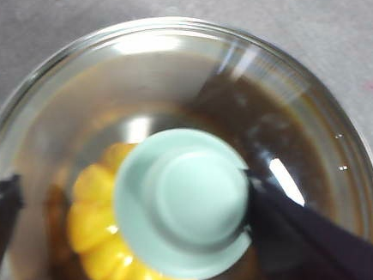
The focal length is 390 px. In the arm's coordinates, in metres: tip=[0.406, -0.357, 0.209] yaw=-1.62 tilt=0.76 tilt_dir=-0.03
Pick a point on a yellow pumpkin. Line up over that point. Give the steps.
Yellow pumpkin: pixel (95, 228)
Spot straight below the gripper: (134, 186)
Offset right in the picture ≈ -0.020 m
Offset up in the picture ≈ -0.009 m
Picture right, in the arm's axes = (cos(yaw), sin(yaw)) = (cos(-1.62), sin(-1.62)) = (-0.049, -0.999)
Picture up, in the arm's axes = (-sin(yaw), cos(yaw)) = (0.999, -0.049)
Move = offset right · picture right + offset up · picture up = -0.020 · (-0.049, -0.999) + (-0.009) · (0.999, -0.049) = (-0.008, 0.020) m
Target = tip + move = (0.406, -0.357) + (-0.008, 0.020) = (0.398, -0.337) m
Length of the move = √((-0.008)² + 0.020²) = 0.022 m
Already lined up (within 0.02 m)? 0.022 ≥ 0.02, so no
